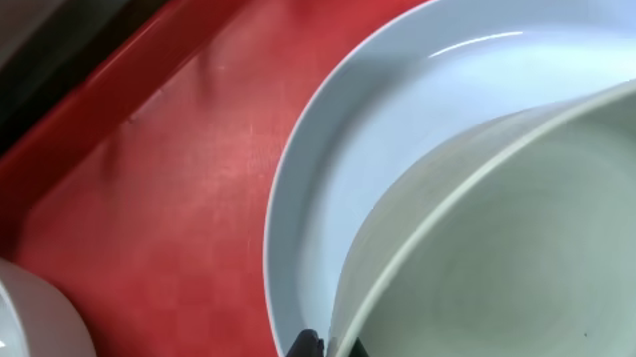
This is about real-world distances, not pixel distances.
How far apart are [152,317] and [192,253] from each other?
1.05 inches

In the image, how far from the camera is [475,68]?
15.8 centimetres

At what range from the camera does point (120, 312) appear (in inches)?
6.21

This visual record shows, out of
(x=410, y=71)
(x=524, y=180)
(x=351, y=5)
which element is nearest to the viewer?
(x=524, y=180)

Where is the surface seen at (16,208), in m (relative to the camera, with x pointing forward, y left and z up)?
(0.173, 0.120, -0.012)

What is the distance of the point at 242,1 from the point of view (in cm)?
18.8

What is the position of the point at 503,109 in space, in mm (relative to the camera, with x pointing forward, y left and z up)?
(154, -66, 24)

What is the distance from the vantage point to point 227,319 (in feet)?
0.50

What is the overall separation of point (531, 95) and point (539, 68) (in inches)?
0.40

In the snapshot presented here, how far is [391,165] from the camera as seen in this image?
0.15 meters

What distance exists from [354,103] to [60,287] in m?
0.13

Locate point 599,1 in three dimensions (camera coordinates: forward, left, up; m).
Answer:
(0.145, -0.095, 0.060)

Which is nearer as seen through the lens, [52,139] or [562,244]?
[562,244]

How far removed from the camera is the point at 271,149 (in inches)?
6.60

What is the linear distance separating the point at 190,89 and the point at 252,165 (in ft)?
0.14

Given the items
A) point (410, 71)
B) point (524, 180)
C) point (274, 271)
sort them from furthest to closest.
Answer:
point (410, 71), point (274, 271), point (524, 180)

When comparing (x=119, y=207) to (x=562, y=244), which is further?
(x=119, y=207)

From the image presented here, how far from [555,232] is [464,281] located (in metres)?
0.03

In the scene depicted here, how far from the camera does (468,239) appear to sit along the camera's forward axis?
0.402ft

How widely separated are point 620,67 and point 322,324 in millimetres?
136

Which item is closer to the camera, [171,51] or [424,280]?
[424,280]

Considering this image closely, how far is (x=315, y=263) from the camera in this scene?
0.15 meters

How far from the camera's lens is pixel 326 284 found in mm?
146
